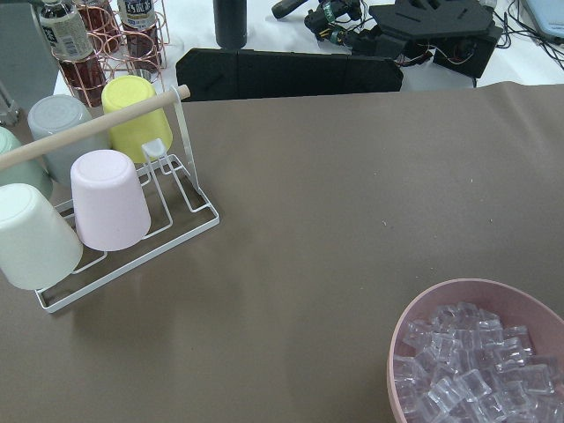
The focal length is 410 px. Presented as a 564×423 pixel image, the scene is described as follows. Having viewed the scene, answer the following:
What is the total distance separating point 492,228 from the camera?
0.570m

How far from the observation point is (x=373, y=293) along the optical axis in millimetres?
505

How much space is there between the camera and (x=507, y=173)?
0.628 metres

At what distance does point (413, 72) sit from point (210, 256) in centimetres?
66.0

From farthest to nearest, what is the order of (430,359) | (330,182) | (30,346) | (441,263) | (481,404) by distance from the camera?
(330,182) > (441,263) > (30,346) > (430,359) > (481,404)

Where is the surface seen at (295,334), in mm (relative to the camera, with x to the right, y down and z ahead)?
(15, 139, 472)

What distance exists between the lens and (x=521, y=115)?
2.298 ft

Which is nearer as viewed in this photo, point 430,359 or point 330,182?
point 430,359

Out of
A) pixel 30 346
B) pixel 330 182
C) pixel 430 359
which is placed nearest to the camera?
pixel 430 359

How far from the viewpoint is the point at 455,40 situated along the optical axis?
33.63 inches

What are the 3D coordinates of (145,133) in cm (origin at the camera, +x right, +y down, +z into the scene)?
(-15.7, -9.2, 47.0)

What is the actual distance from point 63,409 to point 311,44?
0.845 meters

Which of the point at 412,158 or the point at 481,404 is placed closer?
the point at 481,404

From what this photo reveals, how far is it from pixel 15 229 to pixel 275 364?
0.287 metres

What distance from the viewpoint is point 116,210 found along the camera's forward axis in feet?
1.297

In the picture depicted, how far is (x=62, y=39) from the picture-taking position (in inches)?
26.05

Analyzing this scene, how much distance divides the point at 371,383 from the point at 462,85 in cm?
71.6

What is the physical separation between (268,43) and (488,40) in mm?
461

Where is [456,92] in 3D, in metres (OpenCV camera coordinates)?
(0.309, -0.216, 0.725)

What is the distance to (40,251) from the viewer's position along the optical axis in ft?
1.223

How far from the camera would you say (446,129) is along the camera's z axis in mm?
672

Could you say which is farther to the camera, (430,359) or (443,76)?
(443,76)

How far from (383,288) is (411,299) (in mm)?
35
